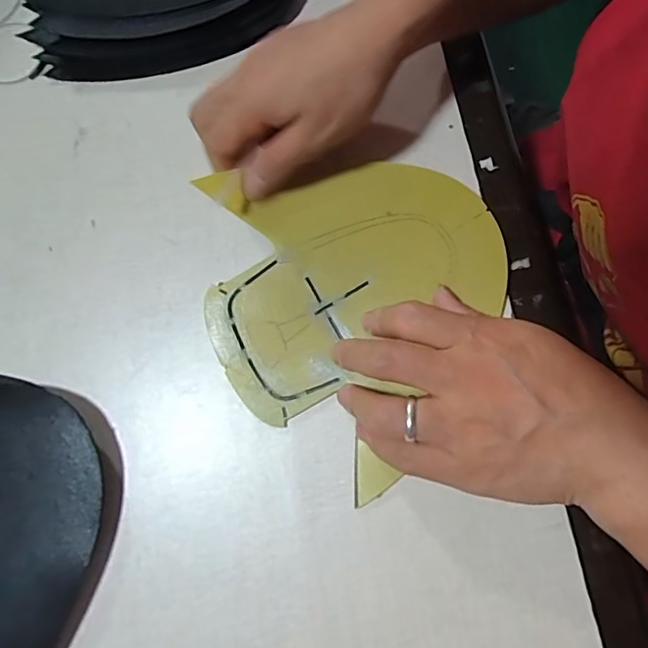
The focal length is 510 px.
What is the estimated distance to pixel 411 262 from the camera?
11.99 inches

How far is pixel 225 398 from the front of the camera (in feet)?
1.010

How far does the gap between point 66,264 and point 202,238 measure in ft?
0.278

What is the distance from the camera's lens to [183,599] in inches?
11.59

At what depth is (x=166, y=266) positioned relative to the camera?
325 millimetres

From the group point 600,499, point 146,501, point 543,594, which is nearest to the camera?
point 600,499

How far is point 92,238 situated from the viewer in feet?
1.094

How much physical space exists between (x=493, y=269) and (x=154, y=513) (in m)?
0.233

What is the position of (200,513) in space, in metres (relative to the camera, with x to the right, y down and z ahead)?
(-0.063, 0.096, 0.301)

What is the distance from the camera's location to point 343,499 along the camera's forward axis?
0.961 feet

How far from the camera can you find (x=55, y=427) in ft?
1.021

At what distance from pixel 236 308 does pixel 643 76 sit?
232mm

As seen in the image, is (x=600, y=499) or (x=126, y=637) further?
(x=126, y=637)

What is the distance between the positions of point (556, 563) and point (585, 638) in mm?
33

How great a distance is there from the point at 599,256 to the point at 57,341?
30.2 cm

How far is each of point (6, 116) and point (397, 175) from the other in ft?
0.902

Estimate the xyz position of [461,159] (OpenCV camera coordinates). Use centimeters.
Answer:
(9.0, -10.9, 31.2)

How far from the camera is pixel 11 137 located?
0.353 meters

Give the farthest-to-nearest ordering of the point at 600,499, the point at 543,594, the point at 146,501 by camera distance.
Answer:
the point at 146,501 > the point at 543,594 > the point at 600,499

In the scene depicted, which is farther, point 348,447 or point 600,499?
point 348,447

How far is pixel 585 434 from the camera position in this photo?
23.1 centimetres

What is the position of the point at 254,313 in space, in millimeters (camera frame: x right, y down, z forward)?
(-39, -9, 305)
